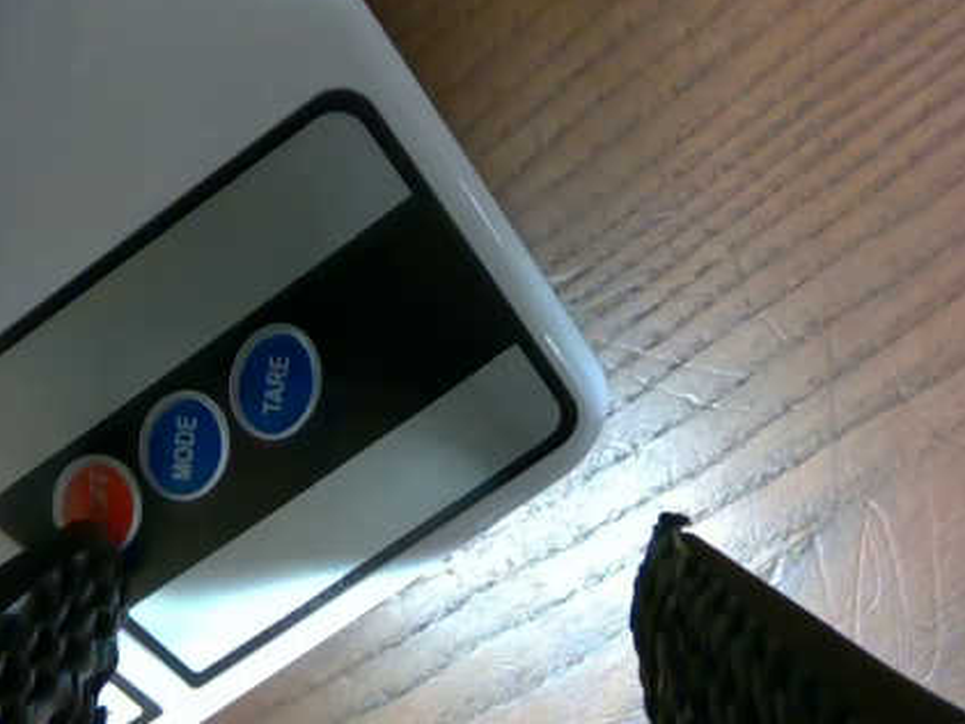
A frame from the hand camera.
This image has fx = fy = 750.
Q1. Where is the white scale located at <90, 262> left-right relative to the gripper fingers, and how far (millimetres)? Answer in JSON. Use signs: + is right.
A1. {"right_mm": -32}

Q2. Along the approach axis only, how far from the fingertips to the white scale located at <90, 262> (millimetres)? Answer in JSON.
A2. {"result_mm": 6}

